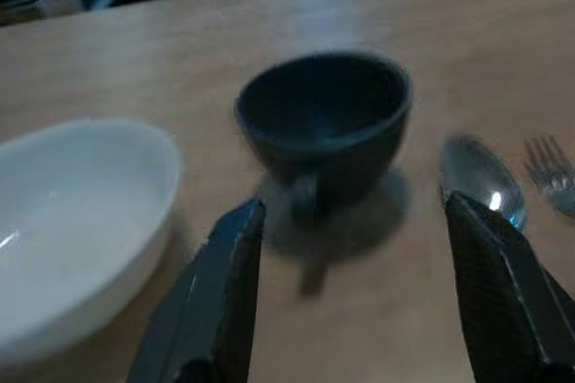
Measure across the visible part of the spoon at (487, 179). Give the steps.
Physical size ≈ 4.6 cm
Edges: (440, 162), (522, 192)
Size in pixels = √((522 − 440)² + (192 − 162)²) = 87 px
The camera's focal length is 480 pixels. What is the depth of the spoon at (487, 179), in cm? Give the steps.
Distance from the camera = focal length × physical size ÷ size in pixels = 480 × 4.6 ÷ 87 = 25.4 cm
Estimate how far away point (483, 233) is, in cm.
8.7
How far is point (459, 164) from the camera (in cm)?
26.8
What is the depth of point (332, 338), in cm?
20.2
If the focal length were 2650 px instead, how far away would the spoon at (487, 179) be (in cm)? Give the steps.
Distance from the camera = focal length × physical size ÷ size in pixels = 2650 × 4.6 ÷ 87 = 140.1 cm
